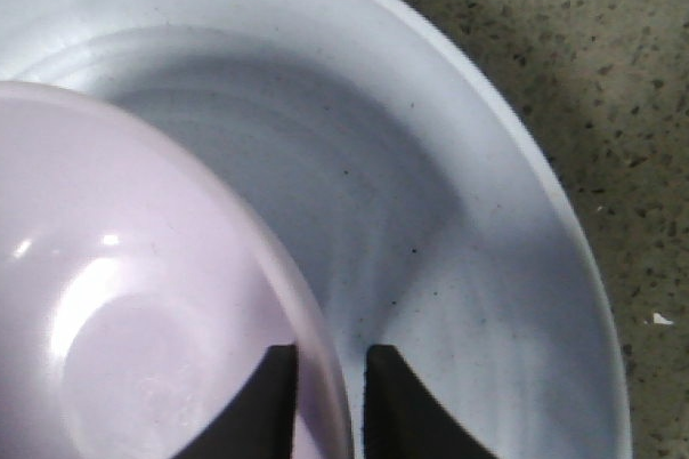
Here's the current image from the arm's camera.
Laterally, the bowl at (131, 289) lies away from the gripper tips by 52 millimetres to the left.
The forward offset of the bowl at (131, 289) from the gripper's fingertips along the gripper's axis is 32 millimetres.
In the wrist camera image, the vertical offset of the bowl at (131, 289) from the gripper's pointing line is 8 millimetres up.
